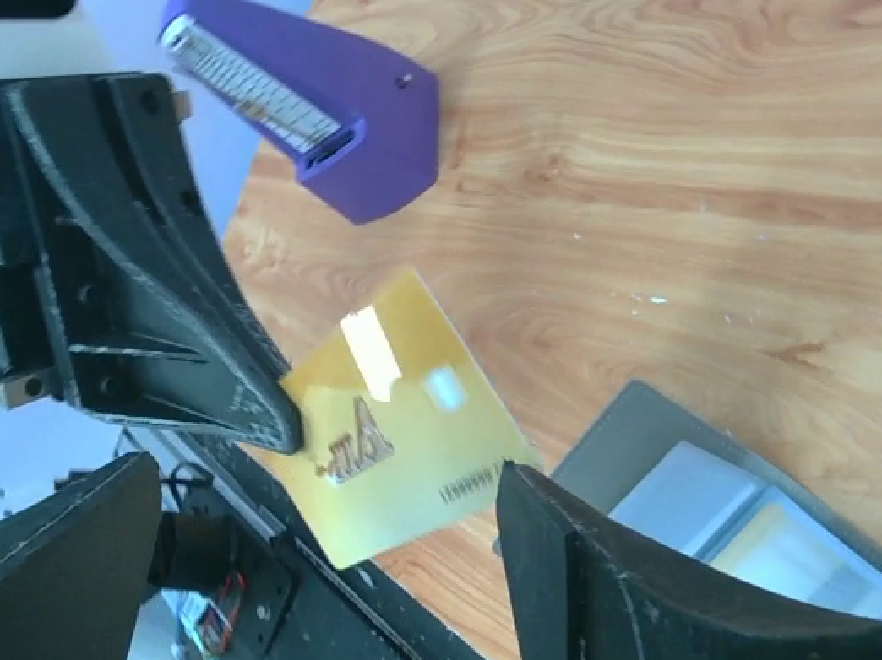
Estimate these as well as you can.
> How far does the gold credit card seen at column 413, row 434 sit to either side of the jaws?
0.8 in right
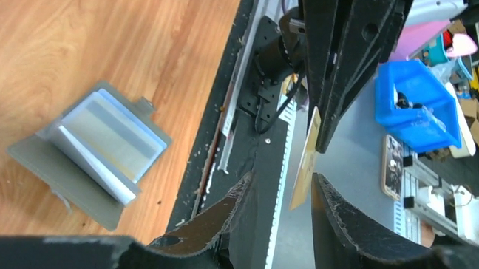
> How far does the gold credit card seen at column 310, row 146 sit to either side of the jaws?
0.6 in right
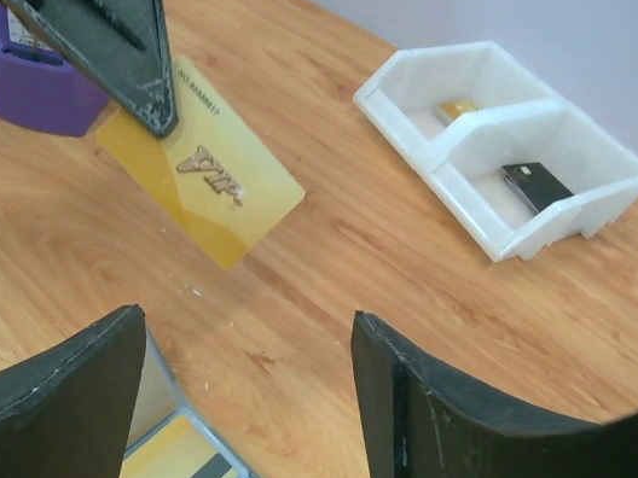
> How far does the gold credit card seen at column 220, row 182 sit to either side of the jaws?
0.6 in left
